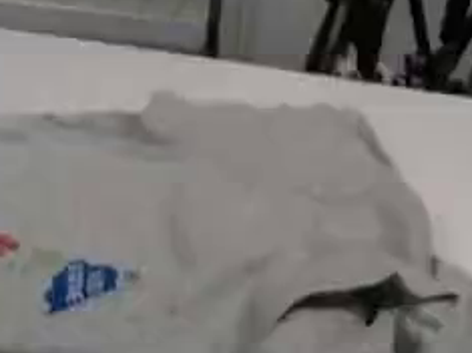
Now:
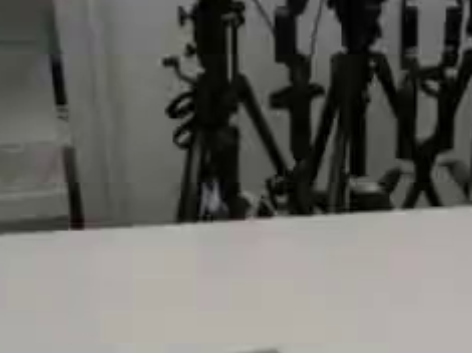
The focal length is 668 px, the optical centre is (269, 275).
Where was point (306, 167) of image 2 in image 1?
[450, 51]
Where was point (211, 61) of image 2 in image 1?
out of view
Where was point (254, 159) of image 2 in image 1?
[399, 30]
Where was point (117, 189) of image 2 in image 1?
[246, 30]
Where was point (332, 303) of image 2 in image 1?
out of view
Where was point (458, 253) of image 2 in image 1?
out of view
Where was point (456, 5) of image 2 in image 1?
out of view
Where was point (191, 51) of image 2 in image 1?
out of view
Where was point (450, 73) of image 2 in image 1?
out of view
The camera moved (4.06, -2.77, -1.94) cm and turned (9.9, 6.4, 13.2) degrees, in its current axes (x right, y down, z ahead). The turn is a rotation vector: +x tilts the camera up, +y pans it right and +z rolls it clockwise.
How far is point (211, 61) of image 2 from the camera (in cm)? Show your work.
In image 1: out of view, so can't triangulate
Depth by eye ≈ 115.7 cm
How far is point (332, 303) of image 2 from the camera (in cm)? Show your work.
In image 1: out of view, so can't triangulate
Depth by eye ≈ 51.6 cm
